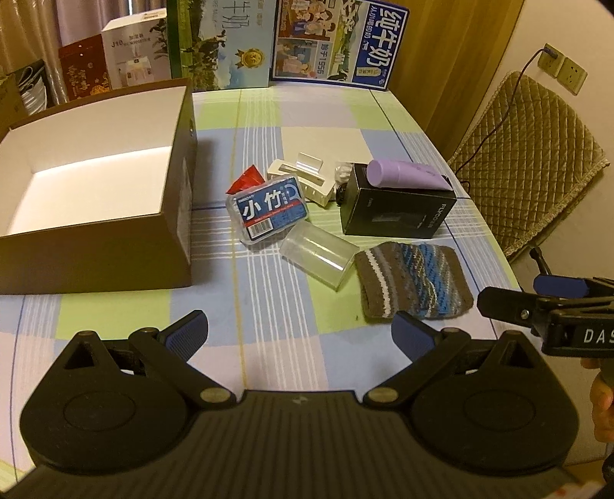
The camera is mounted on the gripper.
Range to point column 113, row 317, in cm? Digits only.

25.0

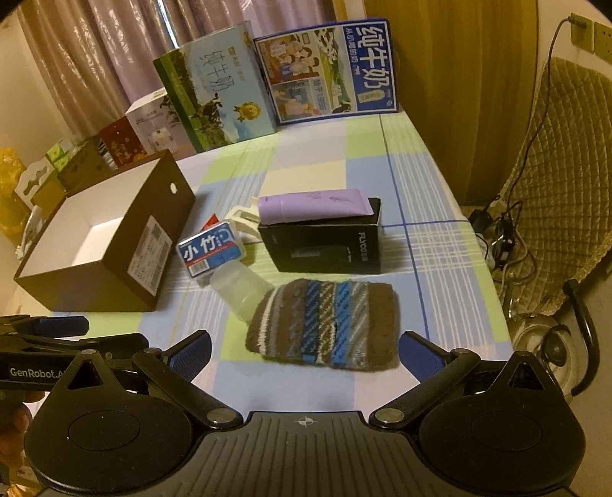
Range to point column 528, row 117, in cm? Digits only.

59.6

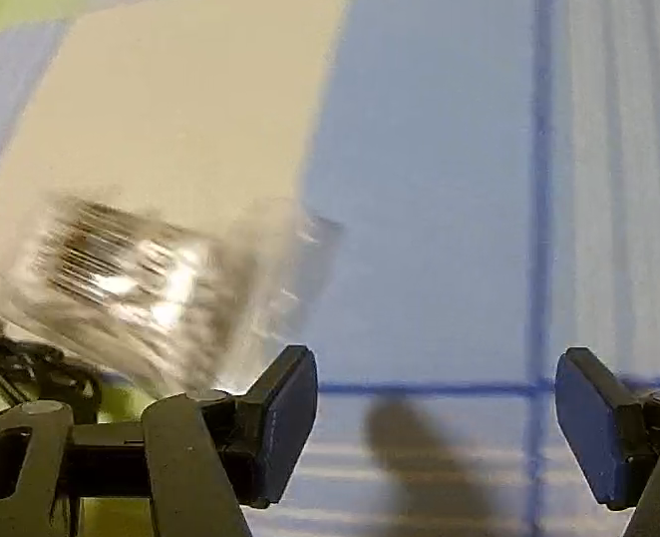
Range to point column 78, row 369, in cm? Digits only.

21.9

